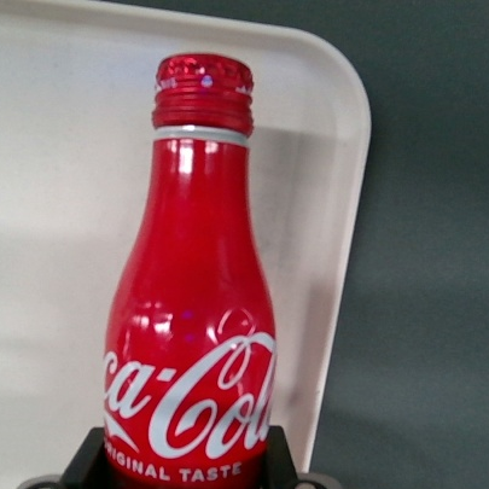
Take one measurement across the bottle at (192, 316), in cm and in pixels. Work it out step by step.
Physical size ≈ 4.5 cm
Endpoints: (110, 316), (272, 317)
Size in pixels = √((272 - 110)² + (317 - 316)²) = 162 px
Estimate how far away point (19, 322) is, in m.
0.198
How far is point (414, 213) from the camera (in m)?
0.191
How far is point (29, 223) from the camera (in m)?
0.193
